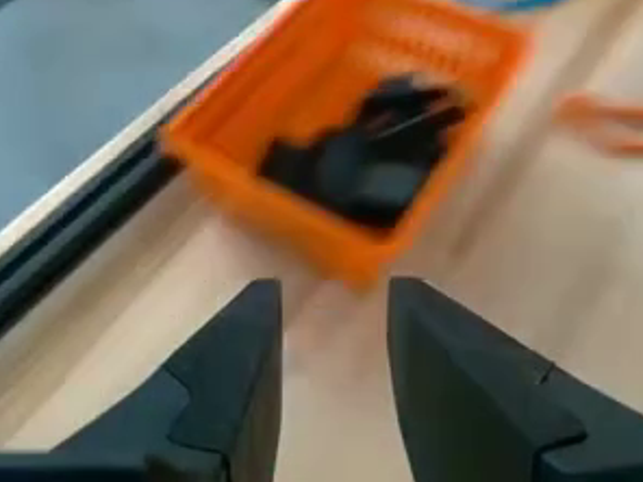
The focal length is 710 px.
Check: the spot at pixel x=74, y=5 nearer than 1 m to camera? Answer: no
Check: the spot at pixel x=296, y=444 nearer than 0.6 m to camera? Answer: yes
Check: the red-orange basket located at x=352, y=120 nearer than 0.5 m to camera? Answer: yes
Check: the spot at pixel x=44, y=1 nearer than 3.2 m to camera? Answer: yes
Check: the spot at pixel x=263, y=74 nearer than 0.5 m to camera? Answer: yes
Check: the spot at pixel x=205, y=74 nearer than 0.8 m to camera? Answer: yes
